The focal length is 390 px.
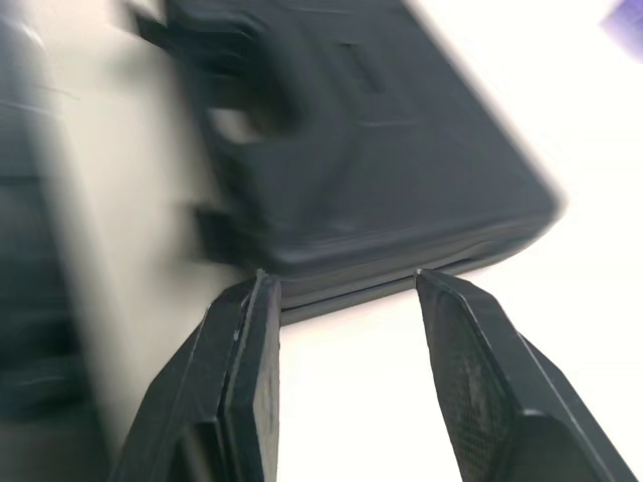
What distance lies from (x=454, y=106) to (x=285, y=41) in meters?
0.101

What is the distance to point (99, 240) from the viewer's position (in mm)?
200

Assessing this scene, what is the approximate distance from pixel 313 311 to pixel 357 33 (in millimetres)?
167

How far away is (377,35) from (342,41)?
0.028m

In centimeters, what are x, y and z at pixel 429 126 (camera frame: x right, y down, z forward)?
(5.7, -6.1, 20.7)

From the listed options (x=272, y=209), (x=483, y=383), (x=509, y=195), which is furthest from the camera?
(x=509, y=195)

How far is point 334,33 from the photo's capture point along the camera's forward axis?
0.746 ft

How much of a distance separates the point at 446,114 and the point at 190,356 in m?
0.200

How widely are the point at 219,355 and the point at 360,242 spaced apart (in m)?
0.102

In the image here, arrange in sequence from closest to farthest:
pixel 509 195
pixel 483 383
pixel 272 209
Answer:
1. pixel 483 383
2. pixel 272 209
3. pixel 509 195

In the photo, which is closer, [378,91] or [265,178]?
[265,178]

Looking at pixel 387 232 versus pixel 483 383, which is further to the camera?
pixel 387 232

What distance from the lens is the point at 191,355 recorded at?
6.3cm

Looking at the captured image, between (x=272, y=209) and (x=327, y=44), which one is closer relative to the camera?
(x=272, y=209)

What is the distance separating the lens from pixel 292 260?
147 mm

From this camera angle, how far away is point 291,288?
0.153 m

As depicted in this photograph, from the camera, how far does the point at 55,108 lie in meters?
0.236

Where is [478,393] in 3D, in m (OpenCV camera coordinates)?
(0.026, 0.025, 0.064)

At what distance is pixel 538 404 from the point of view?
55mm

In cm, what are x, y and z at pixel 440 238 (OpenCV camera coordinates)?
(5.3, -0.2, 17.4)

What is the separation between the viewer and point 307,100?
19.3cm

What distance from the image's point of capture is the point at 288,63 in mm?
205

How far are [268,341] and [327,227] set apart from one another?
9.1cm
